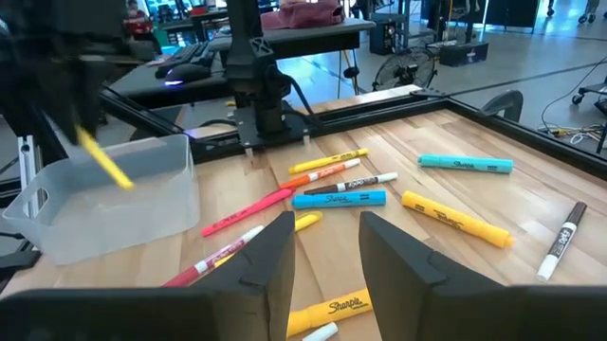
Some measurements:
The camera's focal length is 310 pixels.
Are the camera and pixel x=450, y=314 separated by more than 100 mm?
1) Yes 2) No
2
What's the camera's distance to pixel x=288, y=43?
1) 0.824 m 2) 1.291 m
1
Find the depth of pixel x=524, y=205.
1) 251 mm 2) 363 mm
2
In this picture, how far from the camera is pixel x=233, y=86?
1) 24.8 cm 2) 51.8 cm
2
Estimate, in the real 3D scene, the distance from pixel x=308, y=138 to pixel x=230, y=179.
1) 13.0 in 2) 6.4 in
2
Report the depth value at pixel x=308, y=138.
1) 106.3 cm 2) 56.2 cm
2
